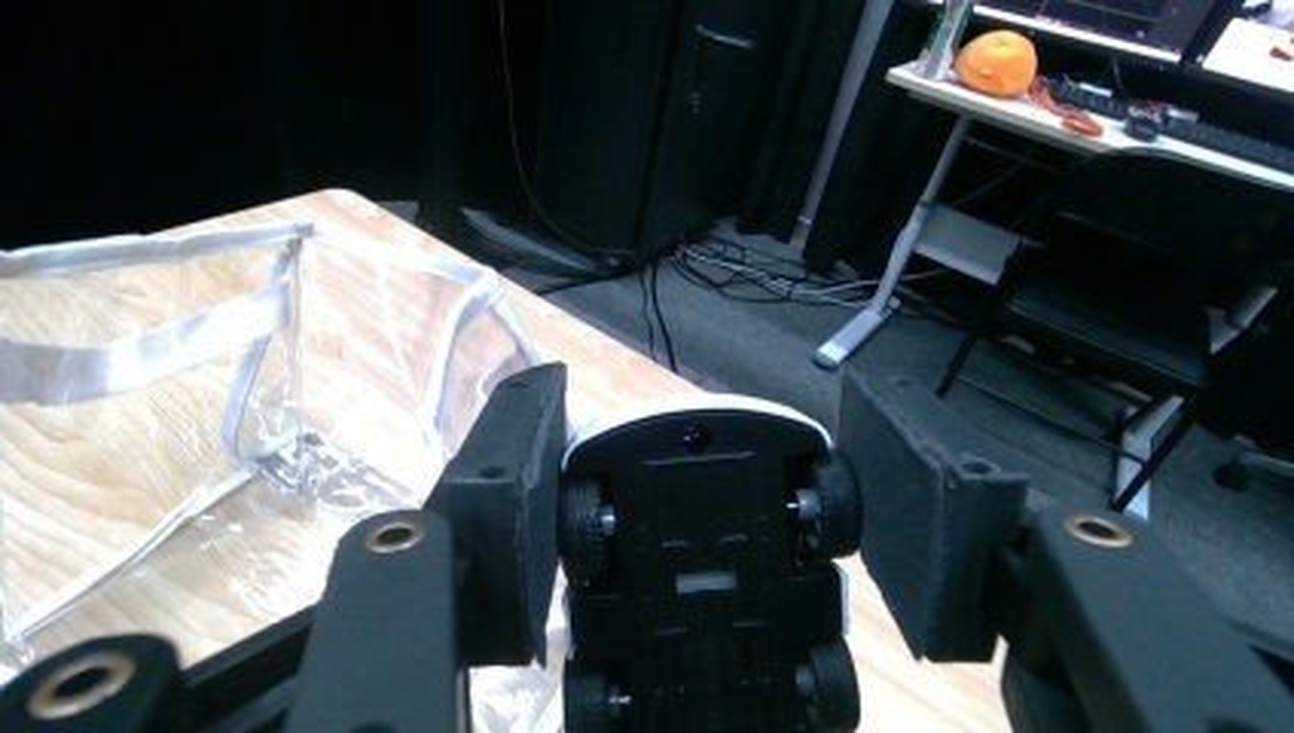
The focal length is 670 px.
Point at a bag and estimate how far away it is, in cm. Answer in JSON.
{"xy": [181, 368], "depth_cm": 32.8}
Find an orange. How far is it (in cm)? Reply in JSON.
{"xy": [993, 62], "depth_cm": 123.1}
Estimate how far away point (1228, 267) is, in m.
1.120
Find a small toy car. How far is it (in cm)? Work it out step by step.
Pixel: (703, 557)
Endpoints: (566, 568), (837, 568)
Span in the image = 837 − 566 = 271 px
True span ≈ 3.8 cm
Depth = focal length × true span / span in the image = 670 × 3.8 / 271 = 9.4 cm
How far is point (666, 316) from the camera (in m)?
1.739
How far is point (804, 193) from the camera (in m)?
2.067
